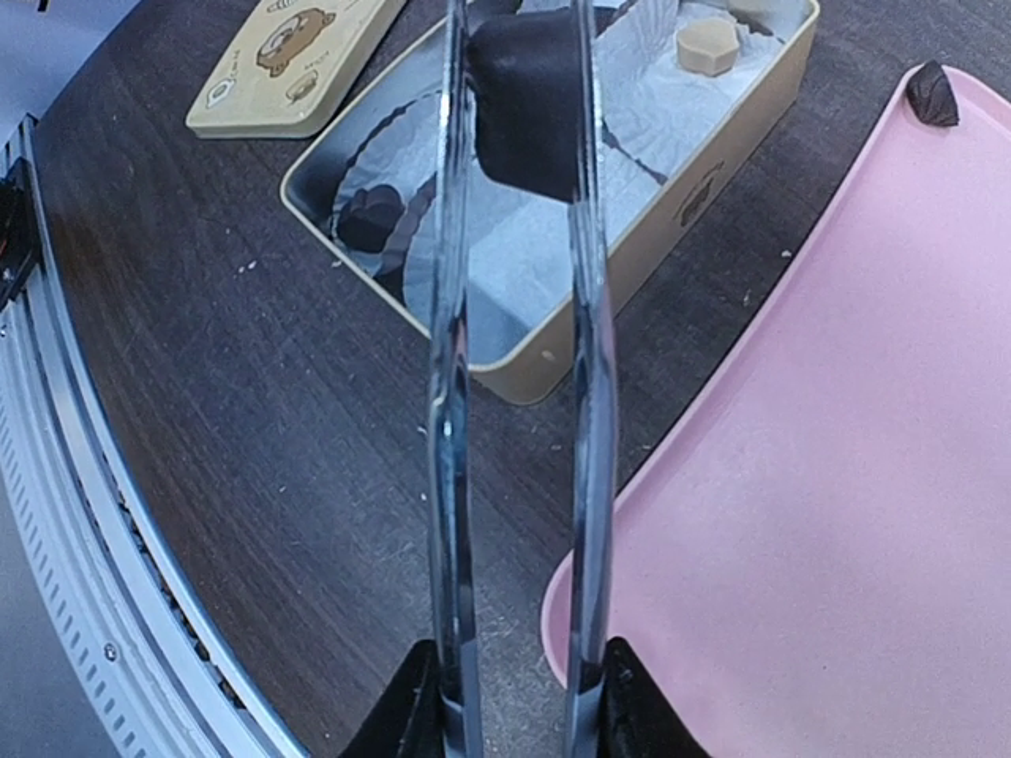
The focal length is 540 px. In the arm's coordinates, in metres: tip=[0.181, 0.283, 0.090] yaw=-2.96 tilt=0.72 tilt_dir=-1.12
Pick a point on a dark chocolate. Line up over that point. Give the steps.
Dark chocolate: at (928, 90)
Going straight down, the gripper lands at: (573, 606)
Offset right in the picture ≈ 0.164 m
Offset up in the picture ≈ 0.179 m
Picture right, in the arm's axes = (cos(yaw), sin(yaw)) = (cos(-2.96), sin(-2.96)) = (-0.984, -0.181)
Picture up, in the arm's axes = (-sin(yaw), cos(yaw)) = (0.181, -0.984)
Move = offset right × picture right + offset up × picture up = 0.164 × (-0.984, -0.181) + 0.179 × (0.181, -0.984) = (-0.129, -0.206) m
Target = tip + move = (0.181, 0.283) + (-0.129, -0.206) = (0.052, 0.077) m
Distance to move = √((-0.129)² + (-0.206)²) = 0.243 m
Lined up before the move (within 0.02 m)? 0.243 ≥ 0.02, so no
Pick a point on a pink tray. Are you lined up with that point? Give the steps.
Pink tray: at (812, 600)
Going straight down, the gripper lands at: (573, 606)
Offset right in the picture ≈ 0.079 m
Offset up in the picture ≈ -0.005 m
Picture right, in the arm's axes = (cos(yaw), sin(yaw)) = (cos(-2.96), sin(-2.96)) = (-0.984, -0.181)
Picture up, in the arm's axes = (-sin(yaw), cos(yaw)) = (0.181, -0.984)
Move = offset right × picture right + offset up × picture up = 0.079 × (-0.984, -0.181) + (-0.005) × (0.181, -0.984) = (-0.079, -0.009) m
Target = tip + move = (0.181, 0.283) + (-0.079, -0.009) = (0.102, 0.274) m
Distance to move = √((-0.079)² + (-0.009)²) = 0.080 m
Lined up (within 0.02 m)? 0.080 ≥ 0.02, so no
